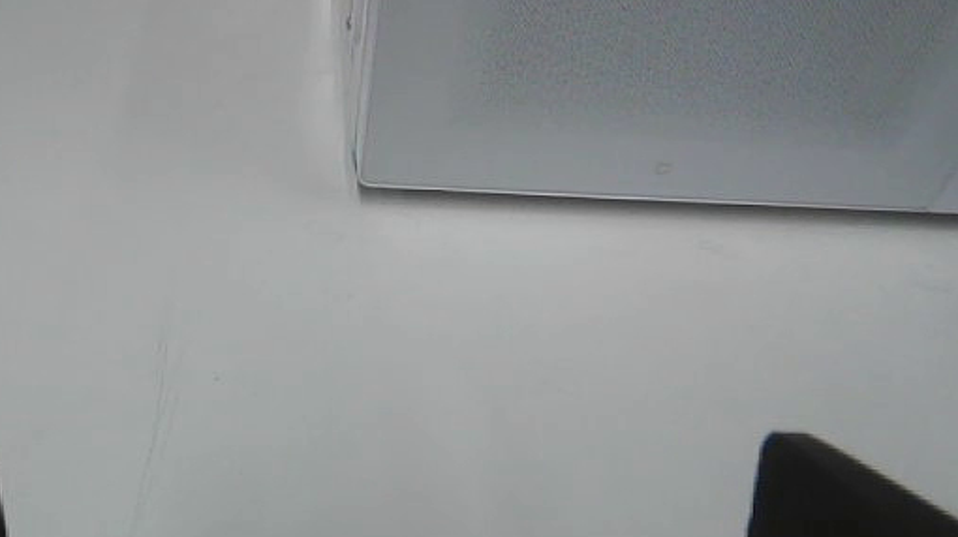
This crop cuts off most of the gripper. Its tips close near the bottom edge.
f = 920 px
In the photo, the microwave located at column 699, row 38 is found to the right of the gripper.
In the camera picture, the jaws need to travel toward the microwave located at column 699, row 38 by going up.
Along the camera's viewing axis, the microwave located at column 699, row 38 is 0.46 m out.
